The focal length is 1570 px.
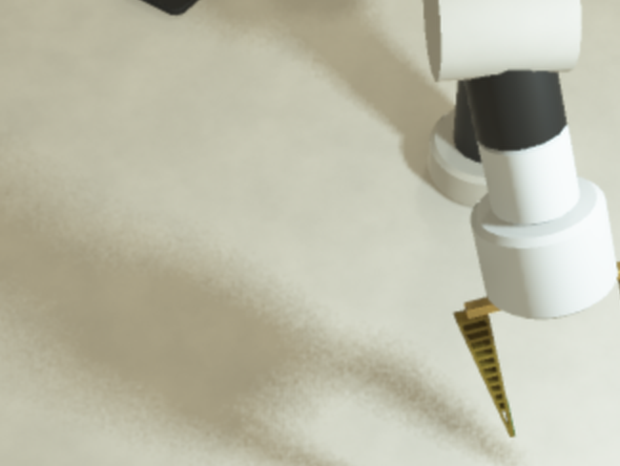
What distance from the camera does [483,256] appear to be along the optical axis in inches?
35.46

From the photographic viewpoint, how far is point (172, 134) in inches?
50.73

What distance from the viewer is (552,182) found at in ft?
2.85

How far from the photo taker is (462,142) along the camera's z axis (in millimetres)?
1212

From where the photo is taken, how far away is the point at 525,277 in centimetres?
88.5

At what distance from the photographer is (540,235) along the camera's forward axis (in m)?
0.87
